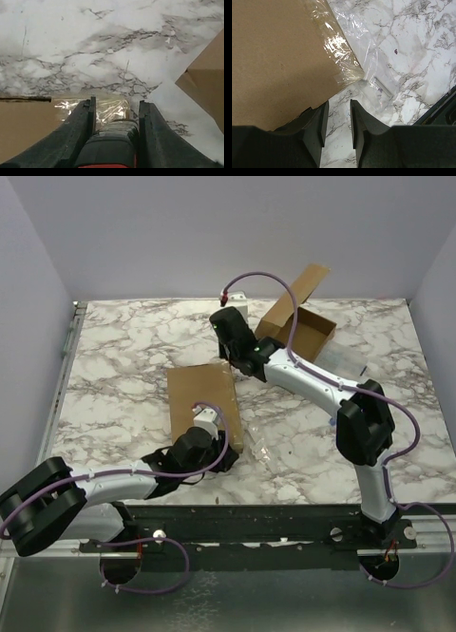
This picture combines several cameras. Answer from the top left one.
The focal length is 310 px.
Prompt: Give me the depth of pixel (x=13, y=83). Use a full sentence.
Response: Measured from the camera, pixel (x=13, y=83) is 12.5 inches away.

Prompt: How far is pixel (x=8, y=80) from where the picture was taken? Use a full sentence.
Response: From the viewpoint of this photo, pixel (x=8, y=80) is 12.5 inches away.

Prompt: Pick the nearer of pixel (x=183, y=165) and pixel (x=104, y=27). Use a full sentence.
Response: Between pixel (x=183, y=165) and pixel (x=104, y=27), the one that comes first in depth is pixel (x=183, y=165).

Prompt: Using depth, how far is pixel (x=164, y=101) from pixel (x=13, y=83)? Use a full sentence.
Response: The vector from pixel (x=164, y=101) to pixel (x=13, y=83) has a length of 6.0 inches.

Prompt: What is the direct line distance between pixel (x=8, y=80) and pixel (x=210, y=49)? Tell me briefly.
Response: Straight-line distance, pixel (x=8, y=80) to pixel (x=210, y=49): 7.9 inches.

Prompt: So how far away from us is pixel (x=160, y=72) in this picture? Use a full sentence.
Response: Seen from the camera, pixel (x=160, y=72) lies at a depth of 12.0 inches.

